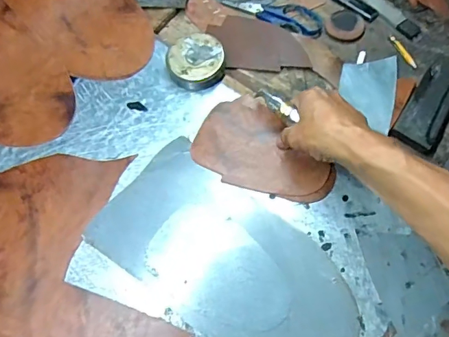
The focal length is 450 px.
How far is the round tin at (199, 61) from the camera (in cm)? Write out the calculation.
Edges: (165, 61), (225, 61)
Real size ≈ 7.9 cm
Apparent size = 225 − 165 = 60 px
Depth = focal length × real size / apparent size = 450 × 7.9 / 60 = 59.2 cm
